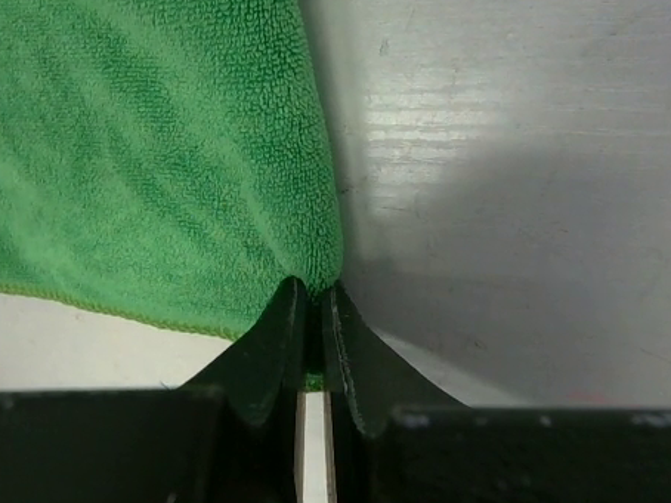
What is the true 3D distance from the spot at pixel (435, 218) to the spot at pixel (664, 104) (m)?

0.049 m

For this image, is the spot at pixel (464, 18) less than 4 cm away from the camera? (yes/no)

no

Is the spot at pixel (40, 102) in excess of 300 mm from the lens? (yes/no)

no

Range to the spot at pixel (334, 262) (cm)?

It's 14.1 cm away.

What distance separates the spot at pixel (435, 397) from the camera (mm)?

Around 35 mm.

